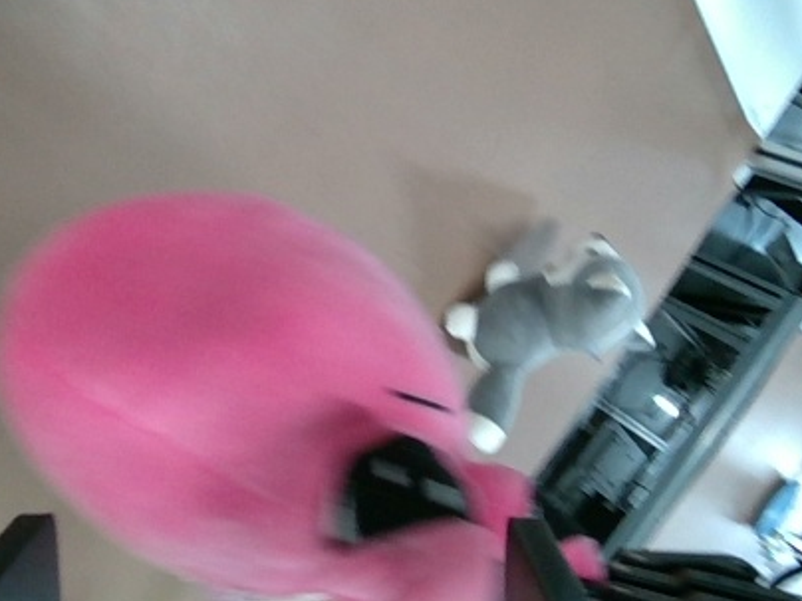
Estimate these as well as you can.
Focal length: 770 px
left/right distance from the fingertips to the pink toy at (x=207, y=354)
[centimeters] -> 3.0 cm to the left.
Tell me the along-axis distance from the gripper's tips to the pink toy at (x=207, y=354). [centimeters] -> Something like 9.0 cm.
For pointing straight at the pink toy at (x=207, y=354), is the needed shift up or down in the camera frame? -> Up, in the camera frame.
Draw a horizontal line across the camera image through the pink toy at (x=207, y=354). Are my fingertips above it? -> No.
